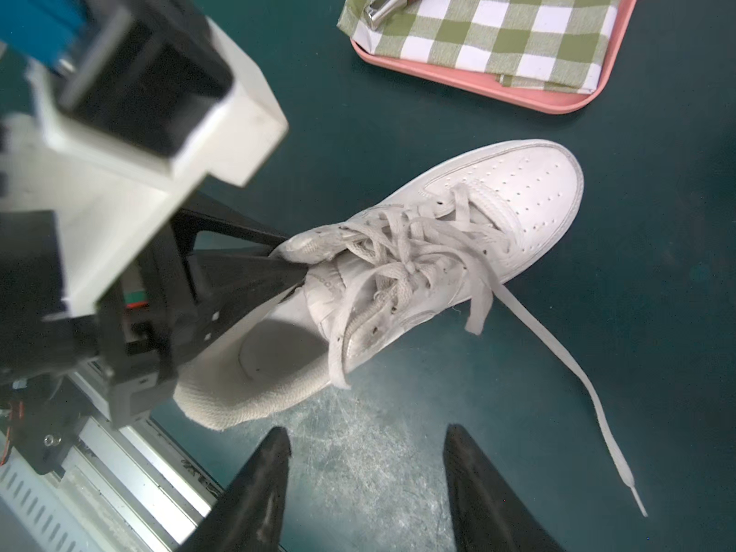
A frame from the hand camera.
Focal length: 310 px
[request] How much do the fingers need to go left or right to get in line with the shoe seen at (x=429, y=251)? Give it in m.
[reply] Right by 0.042 m.
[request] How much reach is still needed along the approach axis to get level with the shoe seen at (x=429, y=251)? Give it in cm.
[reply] 10.4 cm.
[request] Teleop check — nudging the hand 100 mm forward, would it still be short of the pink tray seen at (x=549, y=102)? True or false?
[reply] True.
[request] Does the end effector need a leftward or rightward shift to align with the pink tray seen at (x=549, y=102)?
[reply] Right.
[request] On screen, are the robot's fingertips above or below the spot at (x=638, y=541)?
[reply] Above.
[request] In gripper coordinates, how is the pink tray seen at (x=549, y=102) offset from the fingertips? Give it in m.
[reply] Right by 0.153 m / up by 0.091 m / forward by 0.217 m.
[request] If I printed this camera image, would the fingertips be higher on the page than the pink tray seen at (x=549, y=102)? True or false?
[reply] False.
